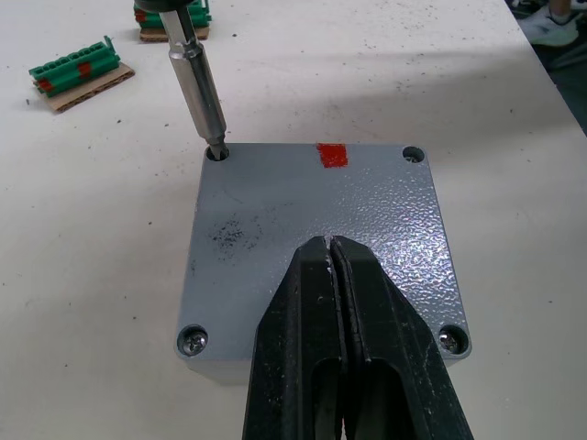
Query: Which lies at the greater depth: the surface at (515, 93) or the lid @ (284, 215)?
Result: The surface at (515, 93)
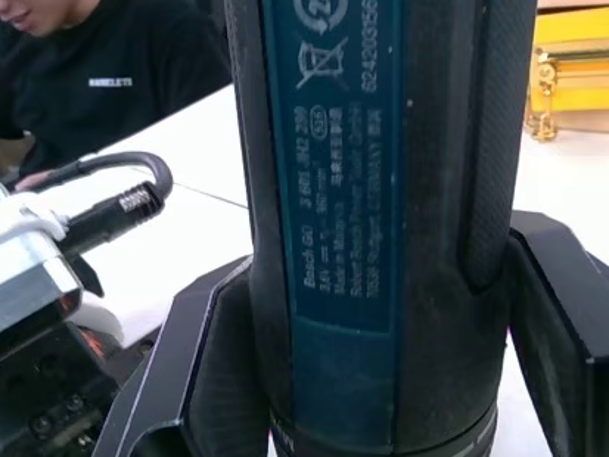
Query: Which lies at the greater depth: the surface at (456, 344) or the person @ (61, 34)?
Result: The person @ (61, 34)
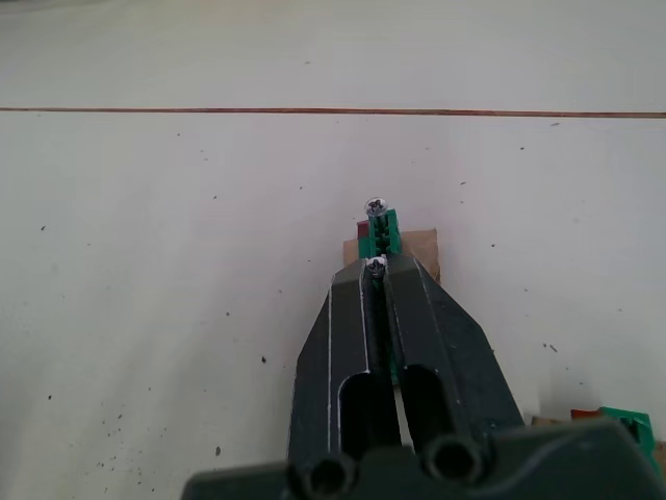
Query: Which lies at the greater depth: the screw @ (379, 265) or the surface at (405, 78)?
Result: The surface at (405, 78)
